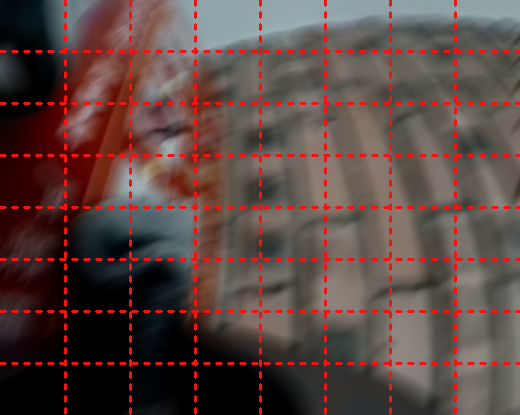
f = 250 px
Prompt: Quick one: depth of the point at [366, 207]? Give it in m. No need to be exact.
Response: 0.25 metres

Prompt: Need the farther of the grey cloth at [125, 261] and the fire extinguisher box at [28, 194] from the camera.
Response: the grey cloth

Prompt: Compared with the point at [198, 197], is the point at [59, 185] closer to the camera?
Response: yes

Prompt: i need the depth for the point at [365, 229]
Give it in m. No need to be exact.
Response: 0.24 metres

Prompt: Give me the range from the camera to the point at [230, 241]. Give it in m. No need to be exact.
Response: 0.24 metres

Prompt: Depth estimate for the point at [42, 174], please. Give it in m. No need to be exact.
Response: 0.06 metres

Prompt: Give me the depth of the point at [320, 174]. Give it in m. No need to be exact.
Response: 0.27 metres

